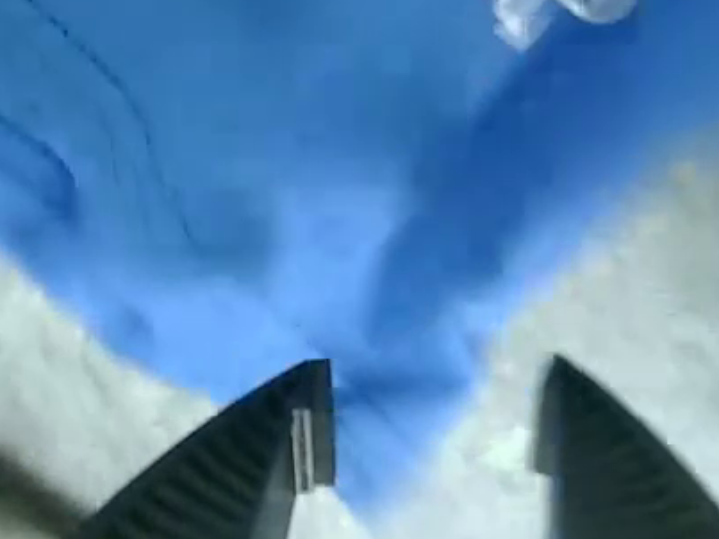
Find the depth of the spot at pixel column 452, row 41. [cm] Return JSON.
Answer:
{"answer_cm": 14.3}
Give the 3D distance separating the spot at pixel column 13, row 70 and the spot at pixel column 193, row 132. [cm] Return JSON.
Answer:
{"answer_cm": 3.0}
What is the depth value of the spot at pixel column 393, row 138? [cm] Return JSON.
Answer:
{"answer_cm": 15.0}
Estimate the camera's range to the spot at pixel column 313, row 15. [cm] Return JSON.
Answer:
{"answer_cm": 13.7}
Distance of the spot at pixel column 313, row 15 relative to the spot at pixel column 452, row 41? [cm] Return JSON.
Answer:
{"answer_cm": 2.5}
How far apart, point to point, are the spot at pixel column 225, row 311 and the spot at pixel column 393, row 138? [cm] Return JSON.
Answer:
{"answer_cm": 4.8}
